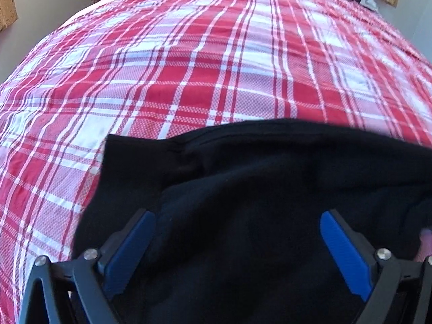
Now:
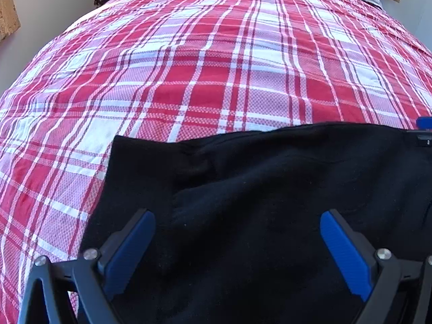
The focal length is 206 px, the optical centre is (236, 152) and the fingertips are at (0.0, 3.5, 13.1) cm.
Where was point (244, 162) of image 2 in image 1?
[229, 161]
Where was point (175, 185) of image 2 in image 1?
[164, 181]
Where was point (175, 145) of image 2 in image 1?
[165, 143]
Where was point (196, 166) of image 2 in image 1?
[183, 164]
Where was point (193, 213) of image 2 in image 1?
[181, 209]
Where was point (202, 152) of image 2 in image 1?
[190, 150]
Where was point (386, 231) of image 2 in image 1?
[370, 231]
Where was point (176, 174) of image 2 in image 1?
[166, 171]
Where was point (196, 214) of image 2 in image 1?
[184, 210]
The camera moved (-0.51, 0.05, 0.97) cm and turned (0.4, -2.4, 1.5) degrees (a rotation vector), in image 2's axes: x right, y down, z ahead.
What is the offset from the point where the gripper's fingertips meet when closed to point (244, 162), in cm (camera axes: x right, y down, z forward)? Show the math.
Same point in image 1: (229, 161)
Lens distortion: small
Without the rotation = (229, 161) rotated by (-0.4, 2.4, -1.5) degrees = (238, 163)
Parallax in x = 238 − 244 = -6 px, too small to triangulate
Depth by eye ≈ 15.1 cm
Right of the camera = (x − centre x) × depth ÷ focal length = (244 − 236) × 15.1 ÷ 206 = 0.6 cm
Down from the camera = (y − centre y) × depth ÷ focal length = (162 − 152) × 15.1 ÷ 206 = 0.7 cm
Offset = (right, down, depth) − fingertips = (0.6, 0.7, 15.1) − (0.0, 3.5, 13.1) = (0.6, -2.8, 2.0) cm
Is that point where the fingertips would close? no
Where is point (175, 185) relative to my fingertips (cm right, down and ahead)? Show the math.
Same point in image 1: (164, 181)
Lens distortion: small
Without the rotation = (164, 181) rotated by (-0.4, 2.4, -1.5) degrees = (174, 184)
Parallax in x = 174 − 175 = -1 px, too small to triangulate
Depth by eye ≈ 13.3 cm
Right of the camera ≈ -4.1 cm
Down from the camera ≈ 2.2 cm
Offset = (right, down, depth) − fingertips = (-4.1, 2.2, 13.3) − (0.0, 3.5, 13.1) = (-4.1, -1.3, 0.2) cm
Is that point where the fingertips would close? maybe
